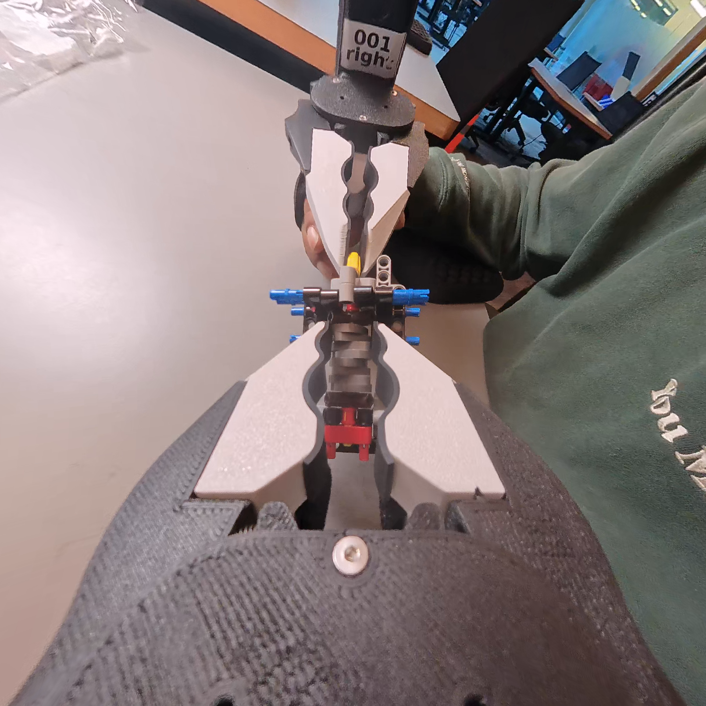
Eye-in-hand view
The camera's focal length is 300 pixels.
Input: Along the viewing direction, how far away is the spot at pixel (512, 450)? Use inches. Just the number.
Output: 2.9
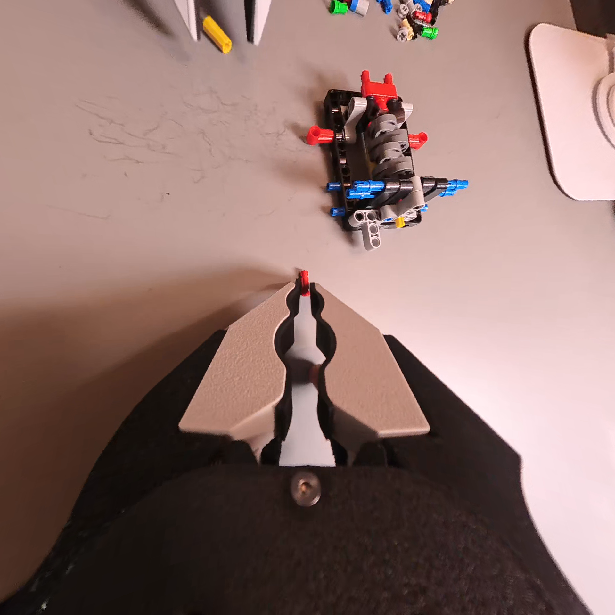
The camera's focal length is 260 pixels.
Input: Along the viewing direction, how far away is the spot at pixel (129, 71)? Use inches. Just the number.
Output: 5.5
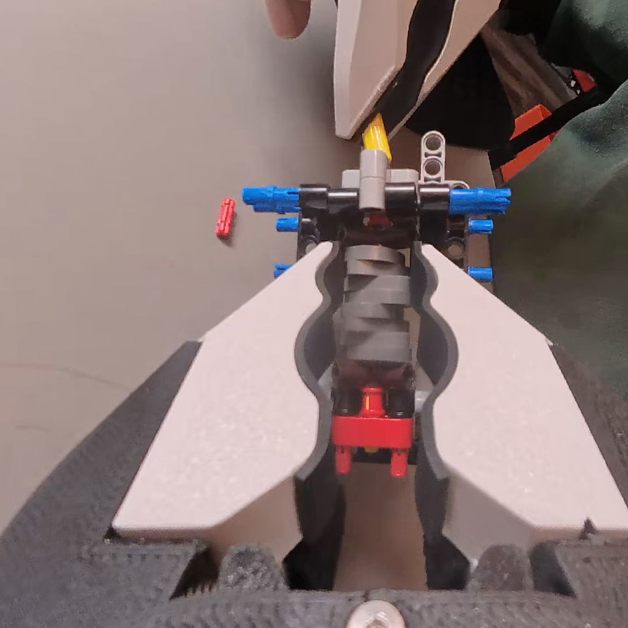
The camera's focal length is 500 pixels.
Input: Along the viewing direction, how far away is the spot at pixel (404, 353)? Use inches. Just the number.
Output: 5.2
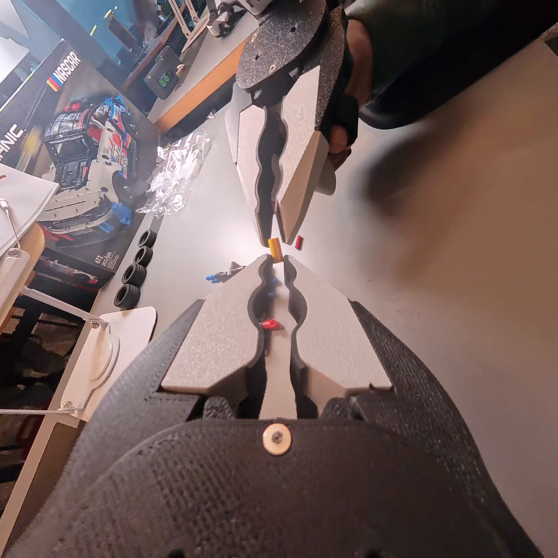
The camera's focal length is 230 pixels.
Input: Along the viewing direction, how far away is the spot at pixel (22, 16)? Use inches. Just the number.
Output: 16.6
